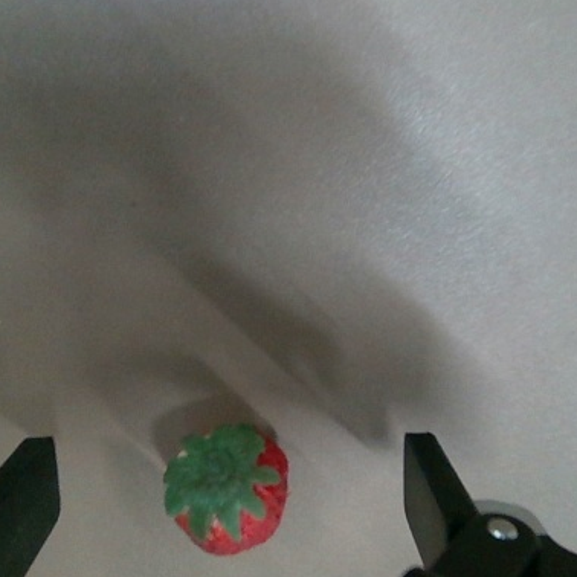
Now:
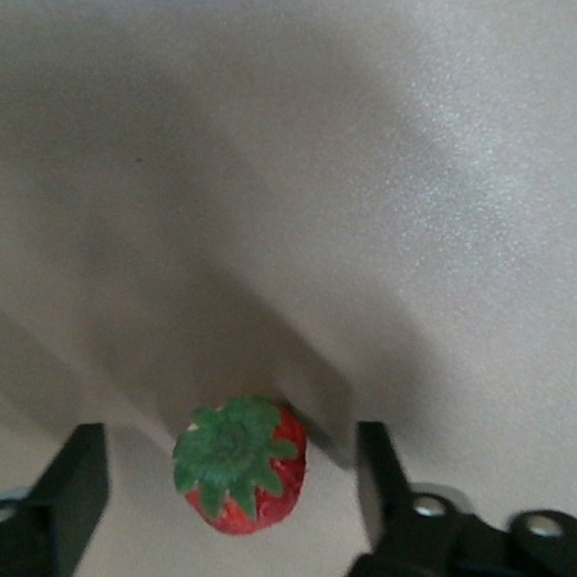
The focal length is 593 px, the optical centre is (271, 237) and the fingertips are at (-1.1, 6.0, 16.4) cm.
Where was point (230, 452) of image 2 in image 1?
[217, 478]
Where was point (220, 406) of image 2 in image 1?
[208, 434]
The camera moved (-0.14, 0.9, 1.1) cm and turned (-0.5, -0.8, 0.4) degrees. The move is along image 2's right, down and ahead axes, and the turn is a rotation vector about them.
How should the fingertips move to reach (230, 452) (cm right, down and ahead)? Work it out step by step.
Same point in image 1: (217, 478)
Lens distortion: small
Corrected for the turn = (217, 478) rotated by (0.5, 0.8, -0.4) degrees = (227, 472)
Shift in y = 472 - 452 = 20 px
Pixels from centre = 472 - 237 = 235 px
Depth = (focal length × move down - pixels from centre × move ahead) / shift = (593 × 0.9 - 235 × 1.1) / 20 = (533.7 - 258.5) / 20 = 275.2 / 20 = 13.8 cm
Right of the camera = (x - centre x) × depth / focal length = (230 - 271) × 13.8 / 593 = -1.0 cm
Down from the camera = (y - centre y) × depth / focal length = (452 - 237) × 13.8 / 593 = 5.0 cm
Offset = (right, down, depth) - fingertips = (-1.0, 5.0, 13.8) - (-1.1, 6.0, 16.4) = (0.1, -1.0, -2.6) cm
If I closed now, would that point be between the fingertips? maybe
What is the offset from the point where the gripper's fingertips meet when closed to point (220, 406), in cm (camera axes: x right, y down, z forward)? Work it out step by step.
Same point in image 1: (208, 434)
Lens distortion: small
Corrected for the turn = (208, 434) rotated by (0.5, 0.8, -0.4) degrees = (218, 428)
Shift in y = 428 - 406 = 22 px
Pixels from centre = 428 - 237 = 191 px
Depth = (focal length × move down - pixels from centre × move ahead) / shift = (593 × 0.9 - 191 × 1.1) / 22 = (533.7 - 210.1) / 22 = 323.6 / 22 = 14.7 cm
Right of the camera = (x - centre x) × depth / focal length = (220 - 271) × 14.7 / 593 = -1.3 cm
Down from the camera = (y - centre y) × depth / focal length = (406 - 237) × 14.7 / 593 = 4.2 cm
Offset = (right, down, depth) - fingertips = (-1.3, 4.2, 14.7) - (-1.1, 6.0, 16.4) = (-0.2, -1.8, -1.7) cm
If I closed now, would that point be between the fingertips? no
